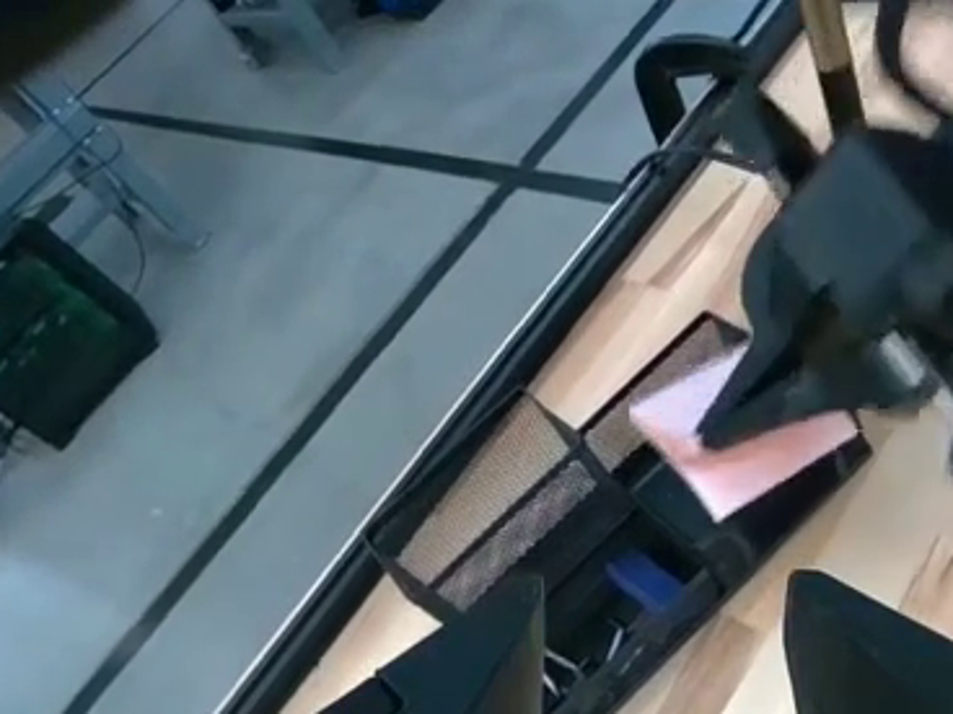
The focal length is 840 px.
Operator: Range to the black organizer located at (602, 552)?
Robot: 41.1 cm
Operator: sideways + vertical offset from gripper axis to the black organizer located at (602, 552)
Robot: left: 0.7 cm, then down: 12.4 cm
